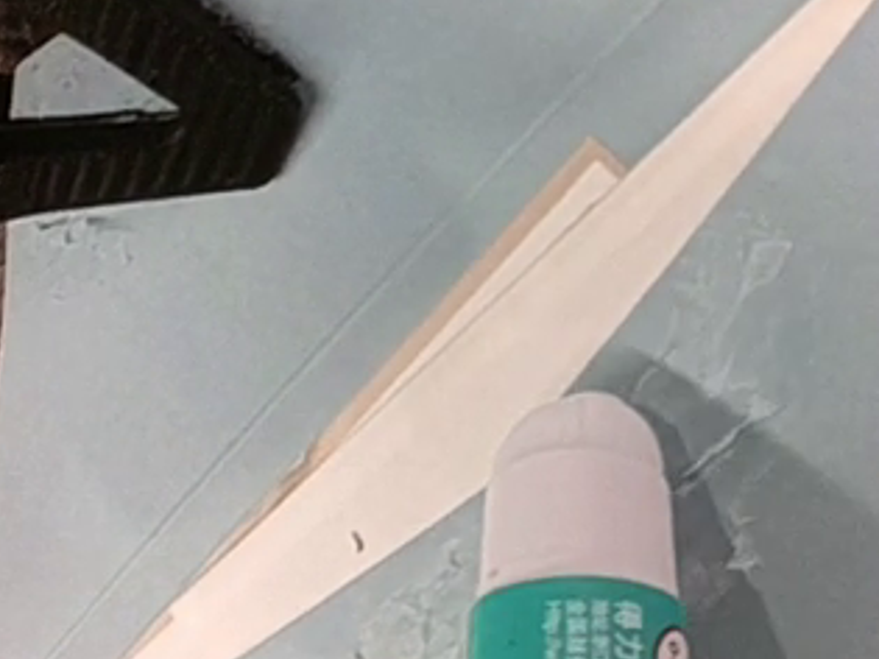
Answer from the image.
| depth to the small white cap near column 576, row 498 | 97mm |
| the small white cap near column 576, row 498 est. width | 20mm |
